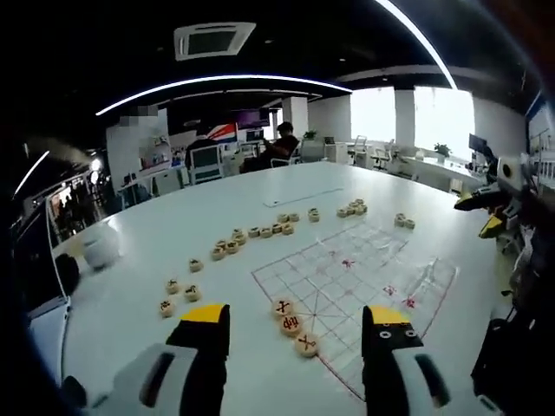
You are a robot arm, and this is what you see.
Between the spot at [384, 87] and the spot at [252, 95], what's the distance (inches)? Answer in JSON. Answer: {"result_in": 158.1}
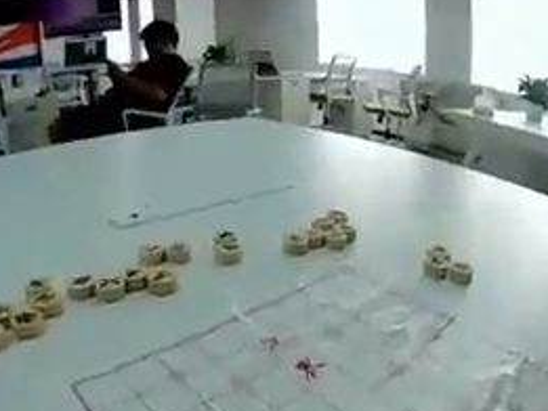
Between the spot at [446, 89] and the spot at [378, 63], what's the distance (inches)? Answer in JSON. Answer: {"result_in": 37.2}
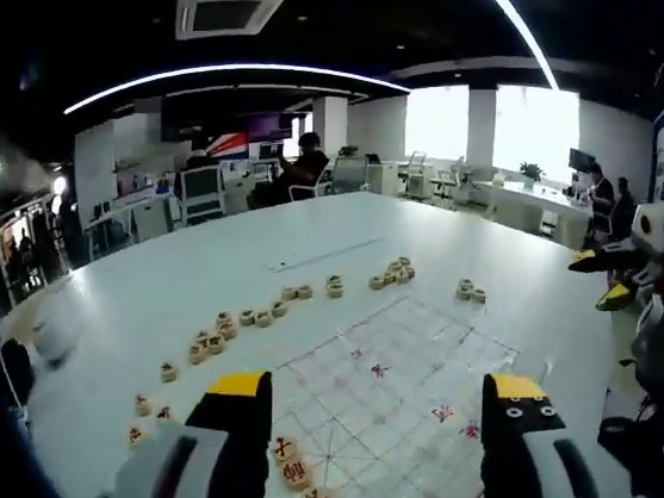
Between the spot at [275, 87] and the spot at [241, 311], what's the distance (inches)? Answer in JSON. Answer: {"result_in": 216.7}
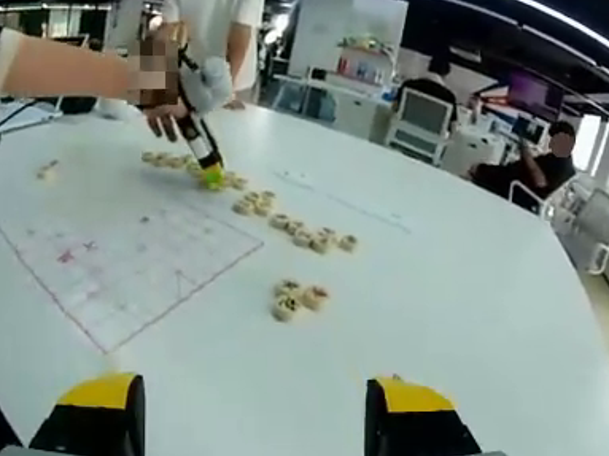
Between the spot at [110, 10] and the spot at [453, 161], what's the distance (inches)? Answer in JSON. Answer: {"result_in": 219.6}
